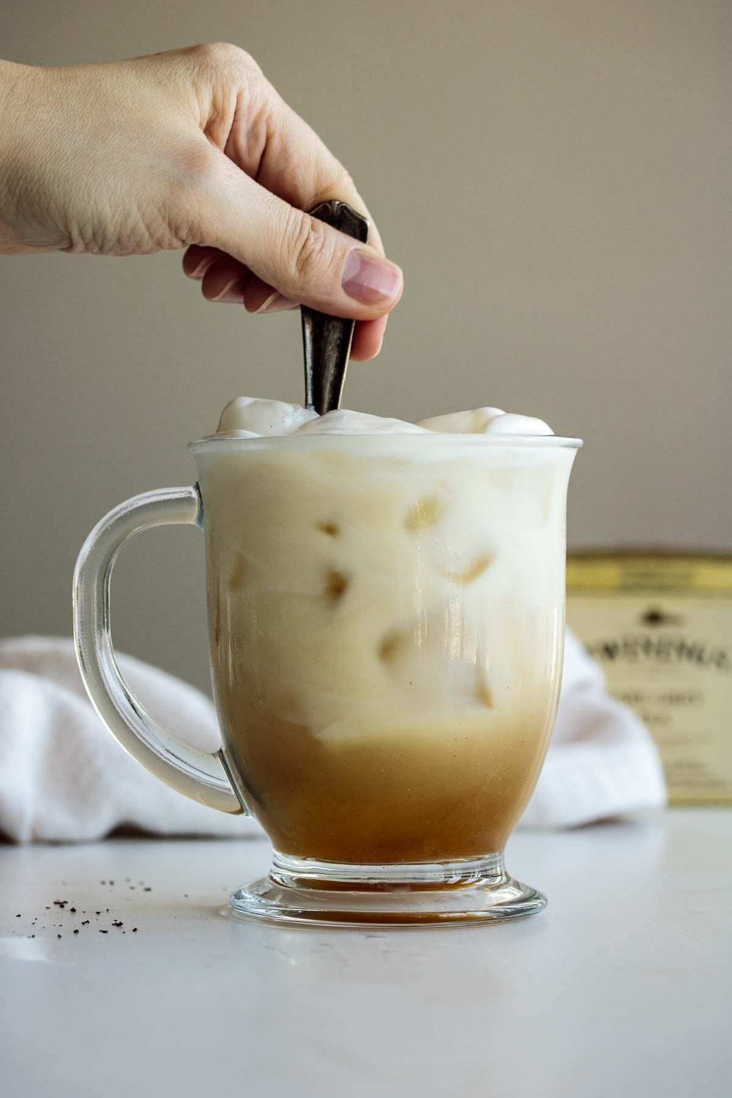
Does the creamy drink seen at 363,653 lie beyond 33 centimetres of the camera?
yes
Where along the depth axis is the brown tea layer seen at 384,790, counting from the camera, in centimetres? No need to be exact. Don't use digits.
forty-two centimetres
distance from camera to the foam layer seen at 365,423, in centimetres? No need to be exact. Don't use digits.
forty-one centimetres
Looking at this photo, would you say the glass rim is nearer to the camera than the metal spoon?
yes
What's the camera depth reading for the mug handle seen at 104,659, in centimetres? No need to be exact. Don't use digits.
forty-six centimetres
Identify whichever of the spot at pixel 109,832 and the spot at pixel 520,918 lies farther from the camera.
the spot at pixel 109,832
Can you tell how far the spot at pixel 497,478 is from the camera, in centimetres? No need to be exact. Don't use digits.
forty-two centimetres
